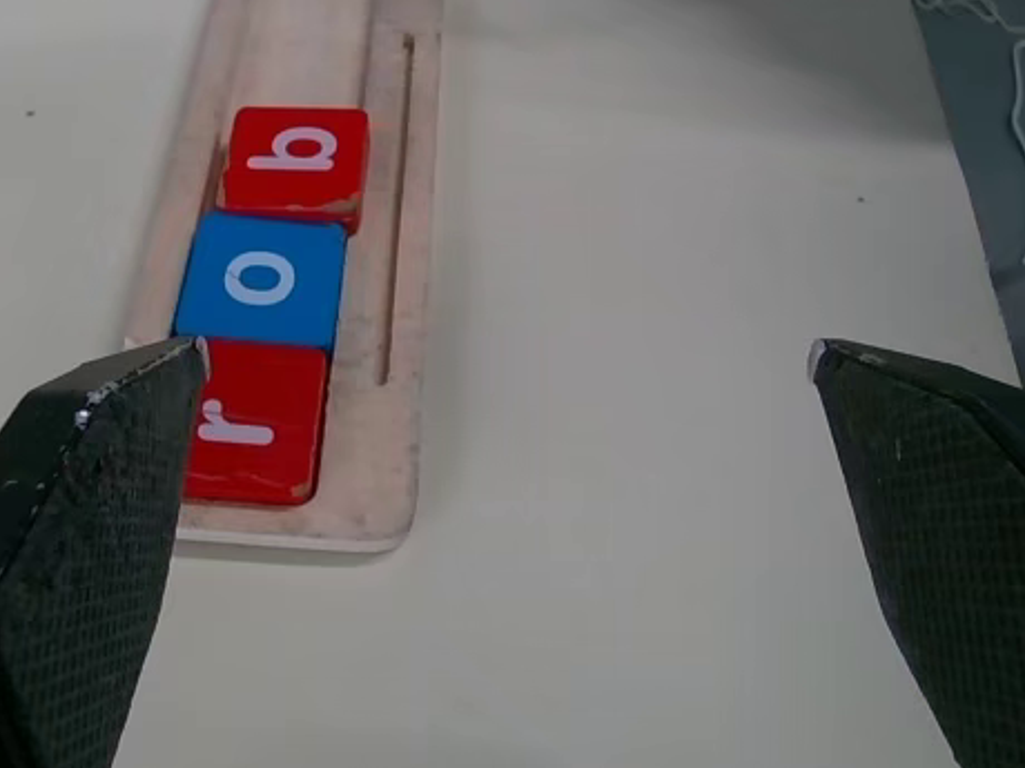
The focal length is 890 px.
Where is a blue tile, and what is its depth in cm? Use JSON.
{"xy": [266, 277], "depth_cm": 17.8}
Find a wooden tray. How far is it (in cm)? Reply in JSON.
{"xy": [310, 27], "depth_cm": 22.3}
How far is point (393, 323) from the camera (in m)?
0.181
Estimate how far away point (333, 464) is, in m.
0.162
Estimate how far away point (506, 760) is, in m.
0.142
